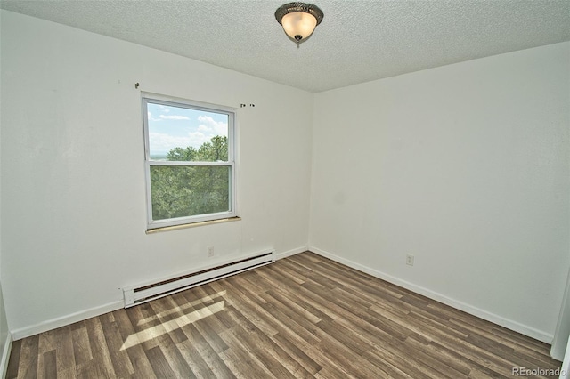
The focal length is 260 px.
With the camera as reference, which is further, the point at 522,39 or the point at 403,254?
the point at 403,254

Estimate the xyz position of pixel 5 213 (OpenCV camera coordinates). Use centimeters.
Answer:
(-212, 18, 195)

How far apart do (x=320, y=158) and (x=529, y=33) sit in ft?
8.24

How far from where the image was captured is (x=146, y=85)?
8.05 ft

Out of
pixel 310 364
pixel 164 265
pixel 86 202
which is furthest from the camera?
pixel 164 265

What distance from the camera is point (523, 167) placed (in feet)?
7.32

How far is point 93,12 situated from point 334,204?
10.6 ft

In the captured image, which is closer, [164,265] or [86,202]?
[86,202]

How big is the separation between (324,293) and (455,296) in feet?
4.44

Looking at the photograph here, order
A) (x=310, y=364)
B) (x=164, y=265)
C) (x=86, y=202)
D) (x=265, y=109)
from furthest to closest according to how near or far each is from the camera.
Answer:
(x=265, y=109) > (x=164, y=265) > (x=86, y=202) > (x=310, y=364)

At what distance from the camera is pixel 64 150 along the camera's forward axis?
2.13 meters

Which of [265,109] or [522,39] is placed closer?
[522,39]

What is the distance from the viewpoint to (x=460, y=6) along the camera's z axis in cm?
161

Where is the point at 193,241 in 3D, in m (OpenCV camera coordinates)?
(-1.04, 0.60, 2.94)

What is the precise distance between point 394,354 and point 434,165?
1.87 metres

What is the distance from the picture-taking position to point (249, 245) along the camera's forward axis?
346 cm

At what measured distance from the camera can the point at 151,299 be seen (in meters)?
2.64

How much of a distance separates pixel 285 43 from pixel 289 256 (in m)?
2.87

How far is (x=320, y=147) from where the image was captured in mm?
3943

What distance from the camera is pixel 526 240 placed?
2.25 metres

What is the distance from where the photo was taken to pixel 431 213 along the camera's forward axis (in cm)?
281

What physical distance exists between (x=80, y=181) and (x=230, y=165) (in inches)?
58.8

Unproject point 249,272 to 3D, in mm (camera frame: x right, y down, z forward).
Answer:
(-458, 1083, 3344)
